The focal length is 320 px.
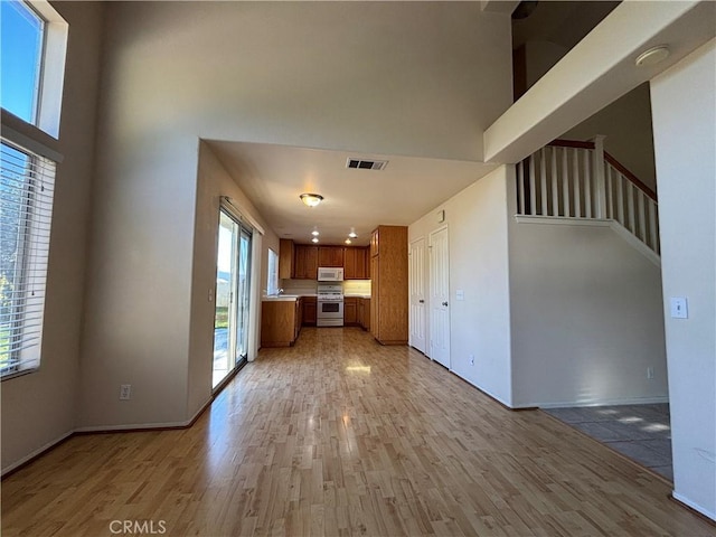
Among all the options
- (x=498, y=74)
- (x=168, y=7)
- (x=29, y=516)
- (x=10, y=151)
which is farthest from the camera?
(x=498, y=74)

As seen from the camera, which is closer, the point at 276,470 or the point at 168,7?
the point at 276,470

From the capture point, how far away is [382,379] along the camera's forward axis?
395 cm

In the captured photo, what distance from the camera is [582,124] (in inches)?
190

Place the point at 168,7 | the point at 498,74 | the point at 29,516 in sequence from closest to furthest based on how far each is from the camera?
1. the point at 29,516
2. the point at 168,7
3. the point at 498,74

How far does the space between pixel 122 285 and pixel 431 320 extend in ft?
13.4

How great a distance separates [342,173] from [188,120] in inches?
59.3

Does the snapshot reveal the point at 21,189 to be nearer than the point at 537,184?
Yes

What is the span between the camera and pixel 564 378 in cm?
319

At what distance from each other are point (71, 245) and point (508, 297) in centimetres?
368

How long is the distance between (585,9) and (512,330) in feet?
14.8

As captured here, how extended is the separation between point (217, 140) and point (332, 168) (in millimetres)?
1113

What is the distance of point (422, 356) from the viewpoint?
17.3ft

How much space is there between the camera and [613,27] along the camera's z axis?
1.79 meters

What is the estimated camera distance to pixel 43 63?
7.14ft

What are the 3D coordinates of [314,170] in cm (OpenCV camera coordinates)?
(-46, -104, 338)

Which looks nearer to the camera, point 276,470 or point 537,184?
point 276,470

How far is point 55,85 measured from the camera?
220cm

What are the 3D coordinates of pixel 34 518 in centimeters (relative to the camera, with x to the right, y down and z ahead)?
(-155, 120, 152)

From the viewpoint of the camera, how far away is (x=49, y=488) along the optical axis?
1765 millimetres

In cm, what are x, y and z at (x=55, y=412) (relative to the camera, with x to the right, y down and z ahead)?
(-213, 101, 223)

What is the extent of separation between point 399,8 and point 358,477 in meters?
4.03

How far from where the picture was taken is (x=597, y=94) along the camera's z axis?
80.0 inches
